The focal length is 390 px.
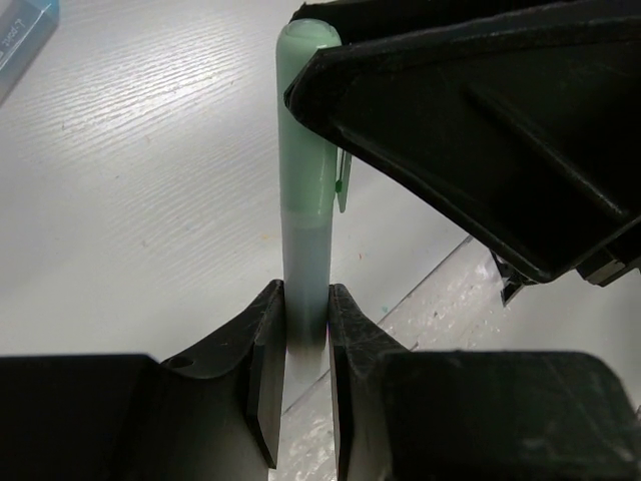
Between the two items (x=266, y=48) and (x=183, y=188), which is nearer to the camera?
(x=183, y=188)

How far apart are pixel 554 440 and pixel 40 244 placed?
314 mm

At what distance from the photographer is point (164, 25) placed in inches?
12.23

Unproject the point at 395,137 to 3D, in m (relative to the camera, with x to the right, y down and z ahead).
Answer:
(0.015, -0.023, 0.083)

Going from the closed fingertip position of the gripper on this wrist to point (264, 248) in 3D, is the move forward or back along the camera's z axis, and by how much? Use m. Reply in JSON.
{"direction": "forward", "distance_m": 0.199}

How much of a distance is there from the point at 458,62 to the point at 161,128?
0.284 meters

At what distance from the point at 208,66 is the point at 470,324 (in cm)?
40.5

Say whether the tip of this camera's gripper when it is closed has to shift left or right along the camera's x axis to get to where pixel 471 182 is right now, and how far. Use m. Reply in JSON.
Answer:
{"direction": "right", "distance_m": 0.039}

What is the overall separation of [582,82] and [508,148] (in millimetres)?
18

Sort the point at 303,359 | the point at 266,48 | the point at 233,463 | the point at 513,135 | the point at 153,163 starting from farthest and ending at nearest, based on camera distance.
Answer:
the point at 266,48 → the point at 153,163 → the point at 303,359 → the point at 513,135 → the point at 233,463

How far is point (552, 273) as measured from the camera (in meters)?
0.098

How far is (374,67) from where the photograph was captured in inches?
2.93

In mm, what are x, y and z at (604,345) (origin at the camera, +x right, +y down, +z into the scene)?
(477, 168, 658)

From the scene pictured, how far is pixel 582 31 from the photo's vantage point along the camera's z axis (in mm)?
71

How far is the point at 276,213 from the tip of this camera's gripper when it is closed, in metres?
0.214

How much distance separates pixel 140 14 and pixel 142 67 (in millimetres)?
42

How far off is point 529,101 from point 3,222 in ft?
1.005

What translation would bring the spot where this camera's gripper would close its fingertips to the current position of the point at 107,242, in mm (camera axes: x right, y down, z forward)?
(-152, -19, 135)

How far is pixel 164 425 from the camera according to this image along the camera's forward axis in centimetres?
3.3

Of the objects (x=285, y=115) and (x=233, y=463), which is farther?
(x=285, y=115)

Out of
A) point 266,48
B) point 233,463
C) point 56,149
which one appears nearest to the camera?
point 233,463

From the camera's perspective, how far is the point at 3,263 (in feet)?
0.830

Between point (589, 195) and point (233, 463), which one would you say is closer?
point (233, 463)

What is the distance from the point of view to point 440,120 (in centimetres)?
8.1

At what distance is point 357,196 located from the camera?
1.320 ft

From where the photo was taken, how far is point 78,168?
277 mm

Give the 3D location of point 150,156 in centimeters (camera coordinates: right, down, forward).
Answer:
(-13.4, -6.9, 30.2)
